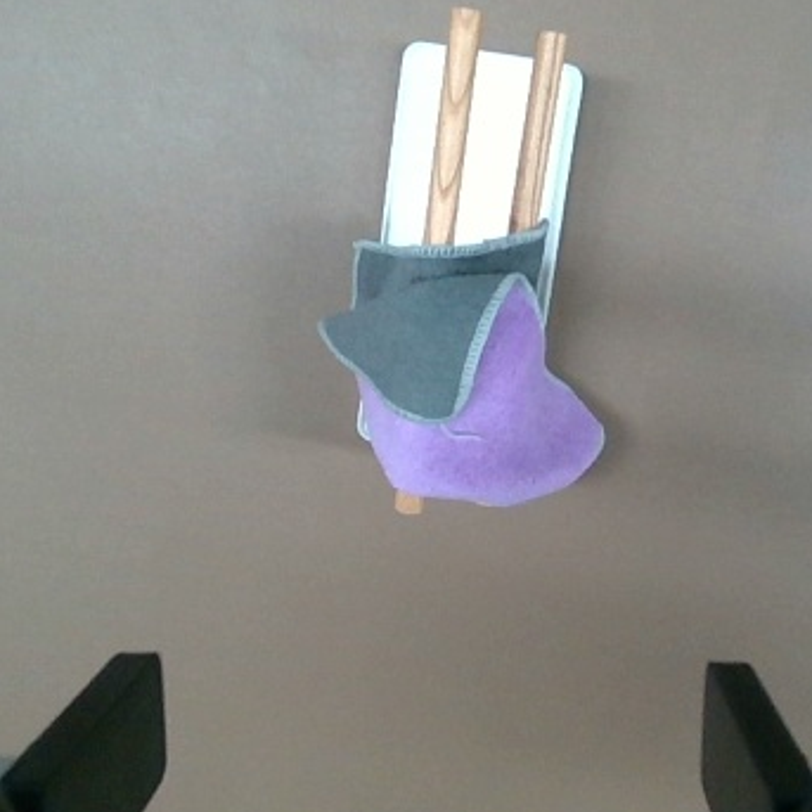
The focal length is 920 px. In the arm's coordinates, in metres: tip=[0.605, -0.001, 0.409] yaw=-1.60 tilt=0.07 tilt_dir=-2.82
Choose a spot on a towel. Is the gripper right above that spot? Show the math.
Towel: at (488, 432)
Where the gripper would land: (460, 411)
Offset right in the image ~ 0.013 m
Offset up in the image ~ -0.015 m
Image right, in the arm's axes = (cos(yaw), sin(yaw)) = (cos(-1.60), sin(-1.60)) = (-0.029, -1.000)
Image up, in the arm's axes = (-sin(yaw), cos(yaw)) = (1.000, -0.029)
Move = offset right * image right + offset up * image up = 0.013 * (-0.029, -1.000) + (-0.015) * (1.000, -0.029) = (-0.015, -0.013) m
Goal = tip + move = (0.605, -0.001) + (-0.015, -0.013) = (0.590, -0.014) m
Distance to move = sqrt((-0.015)**2 + (-0.013)**2) = 0.01985 m
Lined up (within 0.02 m)? 0.01985 < 0.02, so yes
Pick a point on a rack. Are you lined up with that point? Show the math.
Rack: at (417, 131)
Where the gripper would land: (460, 411)
Offset right in the image ~ -0.023 m
Offset up in the image ~ 0.142 m
Image right, in the arm's axes = (cos(yaw), sin(yaw)) = (cos(-1.60), sin(-1.60)) = (-0.029, -1.000)
Image up, in the arm's axes = (-sin(yaw), cos(yaw)) = (1.000, -0.029)
Move = offset right * image right + offset up * image up = -0.023 * (-0.029, -1.000) + 0.142 * (1.000, -0.029) = (0.143, 0.019) m
Goal = tip + move = (0.605, -0.001) + (0.143, 0.019) = (0.748, 0.018) m
Distance to move = sqrt(0.143**2 + 0.019**2) = 0.144 m
Lined up (within 0.02 m)? 0.144 >= 0.02, so no
